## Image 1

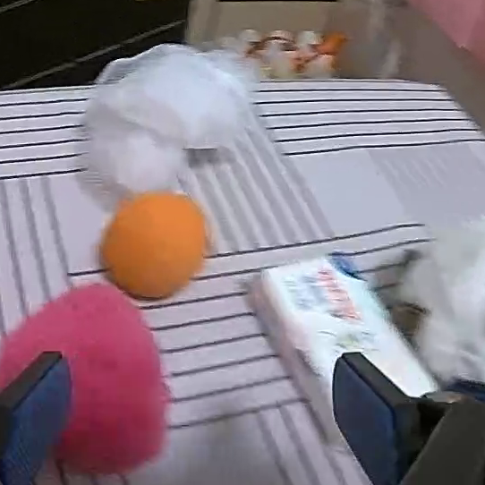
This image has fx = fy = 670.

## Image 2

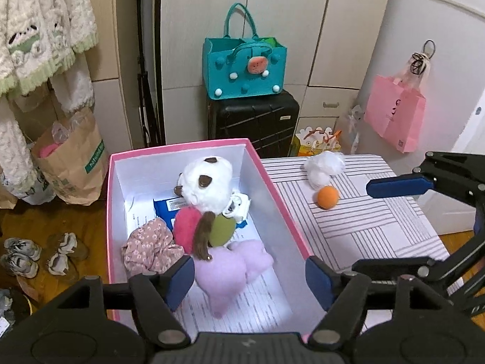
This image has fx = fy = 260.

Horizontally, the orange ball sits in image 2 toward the right.
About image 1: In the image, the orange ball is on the left.
